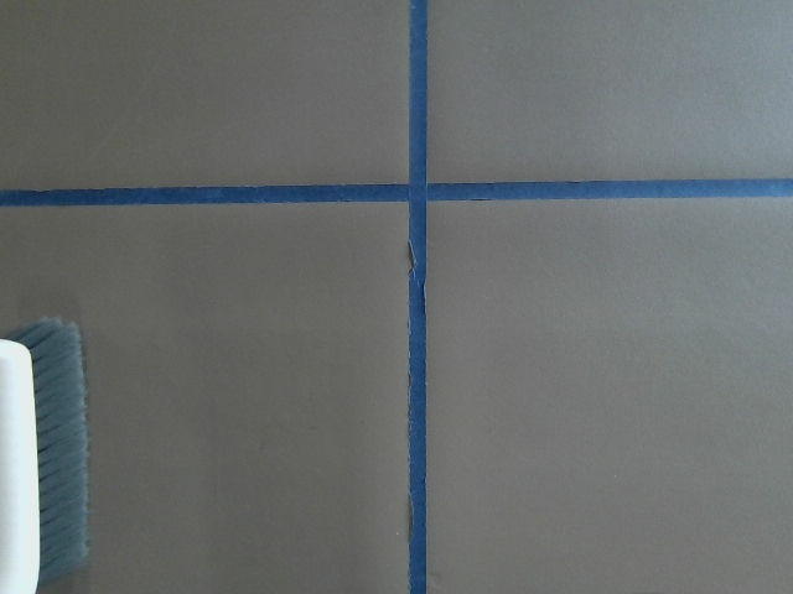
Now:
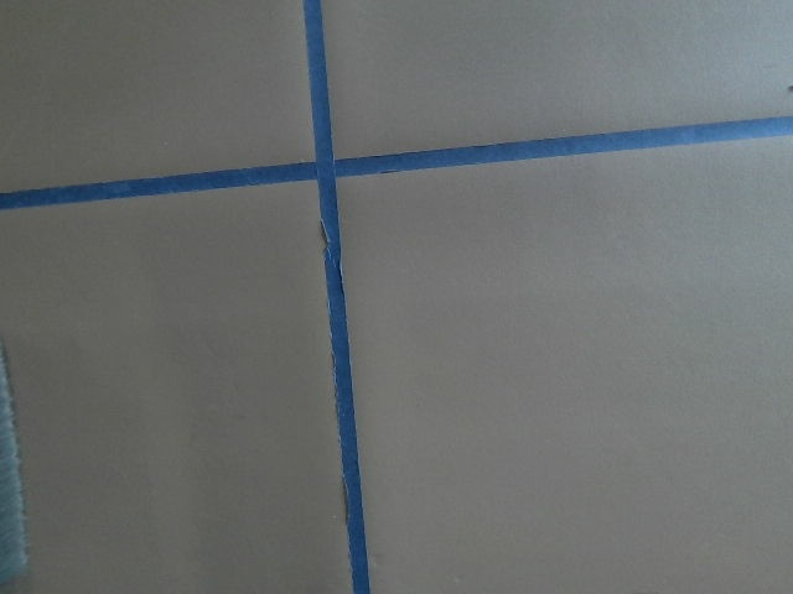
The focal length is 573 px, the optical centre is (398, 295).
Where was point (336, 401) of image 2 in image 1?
[409, 420]
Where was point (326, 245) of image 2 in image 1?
[412, 266]
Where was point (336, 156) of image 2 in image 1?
[429, 180]
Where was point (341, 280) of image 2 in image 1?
[424, 301]
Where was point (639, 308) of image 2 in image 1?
[715, 353]
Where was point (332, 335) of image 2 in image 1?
[410, 355]
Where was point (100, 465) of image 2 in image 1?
[169, 465]
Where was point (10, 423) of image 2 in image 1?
[83, 416]
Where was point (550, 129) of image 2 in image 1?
[642, 171]
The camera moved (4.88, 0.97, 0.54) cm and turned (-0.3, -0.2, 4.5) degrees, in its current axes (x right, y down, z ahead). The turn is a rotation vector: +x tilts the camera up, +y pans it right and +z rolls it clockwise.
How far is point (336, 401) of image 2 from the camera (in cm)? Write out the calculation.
Match in image 1: (409, 420)
Lens distortion: small
With the camera's turn undone = (409, 420) rotated by (0.3, 0.2, -4.5) degrees = (421, 416)
Shift in x = 421 - 336 = 85 px
Pixels from centre = 421 - 398 = 23 px
Depth = (focal length * move right - pixels from centre * move ahead) / shift = (573 * 4.88 - 23 * 0.54) / 85 = (2796.24 - 12.42) / 85 = 2783.82 / 85 = 32.8 cm
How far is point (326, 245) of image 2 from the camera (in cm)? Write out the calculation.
Match in image 1: (412, 266)
Lens distortion: small
With the camera's turn undone = (412, 266) rotated by (0.3, 0.2, -4.5) degrees = (412, 262)
Shift in x = 412 - 326 = 86 px
Pixels from centre = 412 - 398 = 14 px
Depth = (focal length * move right - pixels from centre * move ahead) / shift = (573 * 4.88 - 14 * 0.54) / 86 = (2796.24 - 7.56) / 86 = 2788.68 / 86 = 32.4 cm
